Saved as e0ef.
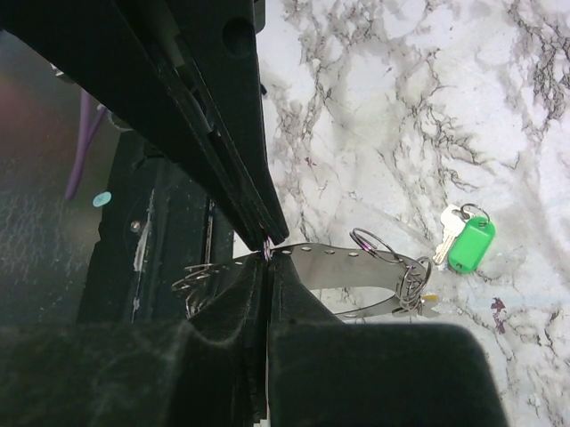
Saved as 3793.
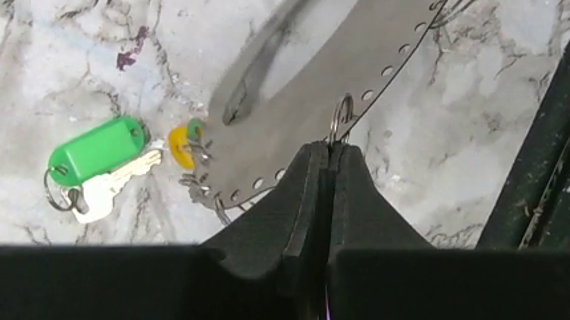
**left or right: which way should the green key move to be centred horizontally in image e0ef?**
left

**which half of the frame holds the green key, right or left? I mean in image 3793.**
left

